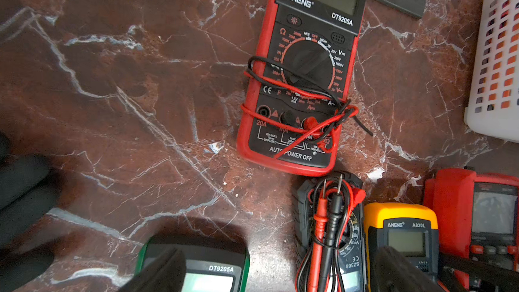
If you cropped inward from the left edge of this photo, which would be cut off first, the red ANENG meter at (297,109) or the red multimeter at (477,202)?
The red ANENG meter.

If a push sent the red ANENG meter sliding away from the red multimeter, which direction would it head from the camera's viewpoint, right or left?
Left.

Hit the white basket at (514,110) from its right side, as seen in the image: would it move toward the picture's middle?
Yes.

Scrolling through this picture from its upper end, which of the red ANENG meter or the red multimeter do you come across first?
The red ANENG meter.

Which has less clearance from the photo's bottom edge, the red multimeter or the red ANENG meter?
The red multimeter.

